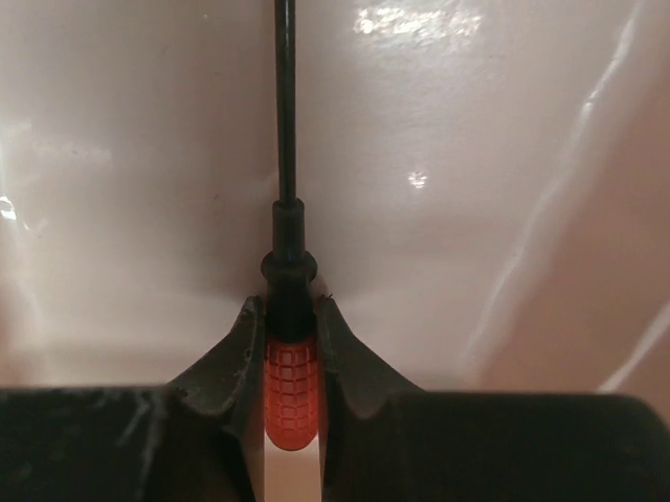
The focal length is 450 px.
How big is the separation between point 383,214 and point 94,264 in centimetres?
9.2

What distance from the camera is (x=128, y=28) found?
10.3 cm

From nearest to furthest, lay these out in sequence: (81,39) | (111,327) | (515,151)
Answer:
(81,39)
(515,151)
(111,327)

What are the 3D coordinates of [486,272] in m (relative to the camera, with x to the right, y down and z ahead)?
(0.049, 0.007, 0.152)

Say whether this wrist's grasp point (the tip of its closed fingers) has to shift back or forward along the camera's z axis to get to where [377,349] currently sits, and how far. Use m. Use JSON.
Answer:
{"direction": "forward", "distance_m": 0.019}

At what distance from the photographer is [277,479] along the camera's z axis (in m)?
0.183

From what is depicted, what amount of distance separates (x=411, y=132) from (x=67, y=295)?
121mm

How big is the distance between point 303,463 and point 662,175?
16.0 centimetres

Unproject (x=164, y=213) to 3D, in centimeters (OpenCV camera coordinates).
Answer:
(-5.1, -1.1, 13.1)

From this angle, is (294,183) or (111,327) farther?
(111,327)

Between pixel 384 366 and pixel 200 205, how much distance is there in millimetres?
73

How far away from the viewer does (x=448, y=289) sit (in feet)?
0.509

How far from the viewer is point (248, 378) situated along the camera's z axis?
83 mm

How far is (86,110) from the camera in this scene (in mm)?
112

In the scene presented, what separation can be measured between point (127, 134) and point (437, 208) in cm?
9.0

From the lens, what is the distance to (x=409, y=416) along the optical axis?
0.035m

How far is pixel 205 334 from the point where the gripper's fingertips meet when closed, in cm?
3.6

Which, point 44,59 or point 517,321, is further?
point 517,321

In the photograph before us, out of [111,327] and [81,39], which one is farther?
[111,327]

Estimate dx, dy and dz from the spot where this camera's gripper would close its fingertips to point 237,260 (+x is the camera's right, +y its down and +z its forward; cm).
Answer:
(-1.8, -1.6, -0.7)

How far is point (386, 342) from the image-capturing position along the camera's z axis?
16.6 centimetres

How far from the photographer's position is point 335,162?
127 mm

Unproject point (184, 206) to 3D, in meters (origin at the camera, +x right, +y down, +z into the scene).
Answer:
(-0.044, -0.013, 0.130)

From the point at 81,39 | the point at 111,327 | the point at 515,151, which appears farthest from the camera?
the point at 111,327

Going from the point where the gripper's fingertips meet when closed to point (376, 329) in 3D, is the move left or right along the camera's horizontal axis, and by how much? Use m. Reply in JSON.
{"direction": "right", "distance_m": 0.028}

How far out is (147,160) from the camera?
0.121 metres

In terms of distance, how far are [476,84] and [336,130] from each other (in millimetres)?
37
